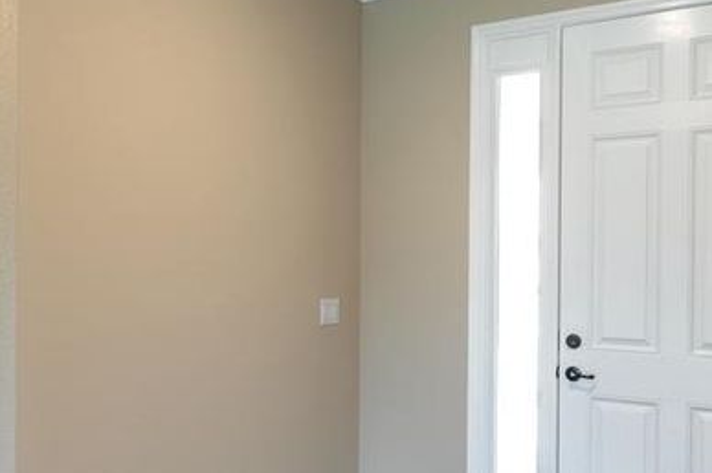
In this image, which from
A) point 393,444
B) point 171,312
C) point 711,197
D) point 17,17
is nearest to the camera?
point 17,17

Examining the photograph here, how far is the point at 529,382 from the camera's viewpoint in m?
3.62

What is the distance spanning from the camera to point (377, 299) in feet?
12.9

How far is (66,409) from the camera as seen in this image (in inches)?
89.6

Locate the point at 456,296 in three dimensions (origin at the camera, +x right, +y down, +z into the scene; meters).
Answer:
(0.45, 0.29, 3.73)

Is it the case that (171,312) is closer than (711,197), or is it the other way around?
(171,312)

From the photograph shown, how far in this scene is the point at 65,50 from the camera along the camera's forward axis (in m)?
2.27

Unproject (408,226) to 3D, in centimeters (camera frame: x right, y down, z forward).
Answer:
(24, -5, 387)

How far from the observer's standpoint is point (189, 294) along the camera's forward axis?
2.82 m

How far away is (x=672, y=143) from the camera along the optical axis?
3.33 m

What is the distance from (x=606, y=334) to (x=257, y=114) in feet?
5.81

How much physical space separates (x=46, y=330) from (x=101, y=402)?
1.14ft

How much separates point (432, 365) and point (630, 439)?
91 centimetres

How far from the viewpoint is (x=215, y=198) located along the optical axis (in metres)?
2.96

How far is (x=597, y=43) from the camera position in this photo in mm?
3484

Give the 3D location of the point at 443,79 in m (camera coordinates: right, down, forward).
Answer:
(0.40, -0.76, 3.80)

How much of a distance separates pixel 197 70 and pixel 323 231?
3.64 ft

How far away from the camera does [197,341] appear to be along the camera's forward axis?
9.37 ft

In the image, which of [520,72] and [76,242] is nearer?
[76,242]

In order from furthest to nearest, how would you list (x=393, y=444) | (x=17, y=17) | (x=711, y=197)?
(x=393, y=444) > (x=711, y=197) > (x=17, y=17)

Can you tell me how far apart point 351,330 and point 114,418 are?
164 centimetres

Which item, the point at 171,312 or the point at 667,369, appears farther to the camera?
the point at 667,369

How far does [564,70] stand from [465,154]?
0.56m
